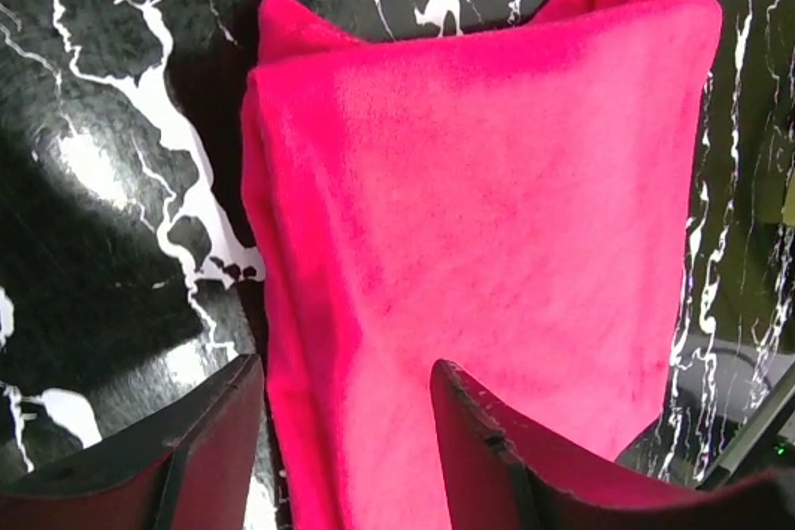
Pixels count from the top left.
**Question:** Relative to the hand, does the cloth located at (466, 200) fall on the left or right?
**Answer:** Right.

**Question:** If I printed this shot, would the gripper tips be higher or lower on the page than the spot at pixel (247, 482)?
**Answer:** Higher.

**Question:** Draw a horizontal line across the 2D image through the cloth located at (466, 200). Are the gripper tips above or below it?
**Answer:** Below.

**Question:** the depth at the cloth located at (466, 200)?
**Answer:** 17.3 centimetres.

